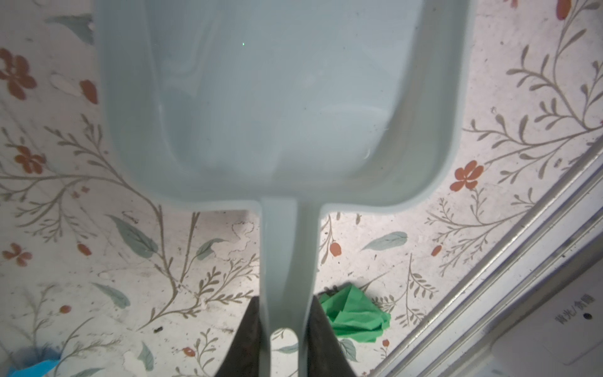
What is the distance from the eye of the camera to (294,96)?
0.10 metres

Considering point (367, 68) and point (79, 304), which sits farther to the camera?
point (79, 304)

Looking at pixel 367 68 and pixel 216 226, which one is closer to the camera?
pixel 367 68

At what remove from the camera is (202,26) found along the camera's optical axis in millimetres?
86

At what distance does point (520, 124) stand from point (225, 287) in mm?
194

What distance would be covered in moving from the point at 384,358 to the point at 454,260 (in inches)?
4.10

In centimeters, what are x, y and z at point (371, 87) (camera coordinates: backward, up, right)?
(-9.5, 4.3, 4.0)

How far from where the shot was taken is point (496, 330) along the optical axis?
0.18 metres

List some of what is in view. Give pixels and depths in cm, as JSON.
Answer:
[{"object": "pale blue dustpan", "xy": [277, 97], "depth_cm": 9.5}]

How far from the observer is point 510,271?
155 mm

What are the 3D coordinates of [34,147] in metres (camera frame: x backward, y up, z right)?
(-0.101, 0.018, -0.119)

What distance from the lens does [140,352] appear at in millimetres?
157

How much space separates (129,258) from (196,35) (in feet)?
0.39

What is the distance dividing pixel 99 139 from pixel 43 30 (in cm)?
4.3

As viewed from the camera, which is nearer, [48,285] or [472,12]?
[472,12]

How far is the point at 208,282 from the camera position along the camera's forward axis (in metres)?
0.14

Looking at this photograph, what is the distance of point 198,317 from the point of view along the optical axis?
148 millimetres

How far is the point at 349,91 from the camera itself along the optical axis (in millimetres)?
96
